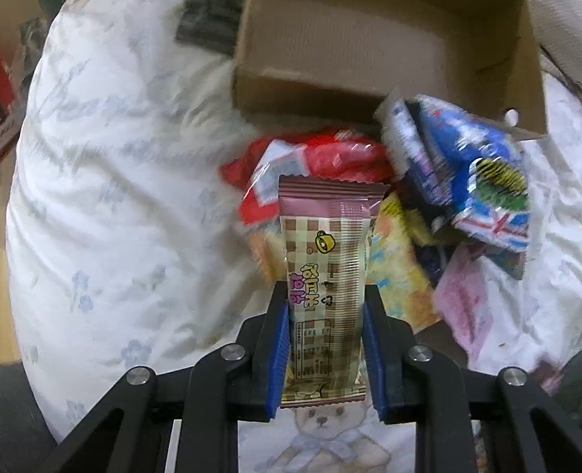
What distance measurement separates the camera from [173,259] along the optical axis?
21.8cm

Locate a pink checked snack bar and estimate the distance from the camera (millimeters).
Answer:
[326,264], 103 millimeters

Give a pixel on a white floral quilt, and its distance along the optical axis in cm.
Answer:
(118, 192), 22.1 cm

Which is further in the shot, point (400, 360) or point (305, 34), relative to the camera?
point (305, 34)

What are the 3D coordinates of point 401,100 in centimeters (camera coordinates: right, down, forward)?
(6.6, -8.2, 17.0)

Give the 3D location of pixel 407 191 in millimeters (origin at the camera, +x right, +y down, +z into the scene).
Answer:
(66, -25, 171)

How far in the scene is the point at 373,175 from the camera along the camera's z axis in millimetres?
188

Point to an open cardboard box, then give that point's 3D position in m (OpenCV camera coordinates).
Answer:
[374,23], at (0.083, -0.221, 0.266)

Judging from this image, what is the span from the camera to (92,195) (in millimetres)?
218

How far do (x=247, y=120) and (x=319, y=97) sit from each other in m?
0.08

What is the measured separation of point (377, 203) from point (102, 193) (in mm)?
216

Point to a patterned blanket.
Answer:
[564, 2]

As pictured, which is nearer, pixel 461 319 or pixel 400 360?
pixel 400 360

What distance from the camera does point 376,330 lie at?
89 millimetres

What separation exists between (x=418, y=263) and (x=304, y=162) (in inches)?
3.49

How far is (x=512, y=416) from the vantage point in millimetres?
48

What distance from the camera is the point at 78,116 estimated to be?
9.17 inches

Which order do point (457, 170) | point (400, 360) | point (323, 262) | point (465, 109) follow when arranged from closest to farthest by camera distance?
point (400, 360) → point (323, 262) → point (457, 170) → point (465, 109)

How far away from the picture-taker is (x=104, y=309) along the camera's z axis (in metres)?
0.20

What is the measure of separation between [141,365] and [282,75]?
0.21 metres

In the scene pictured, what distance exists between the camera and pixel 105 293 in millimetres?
204
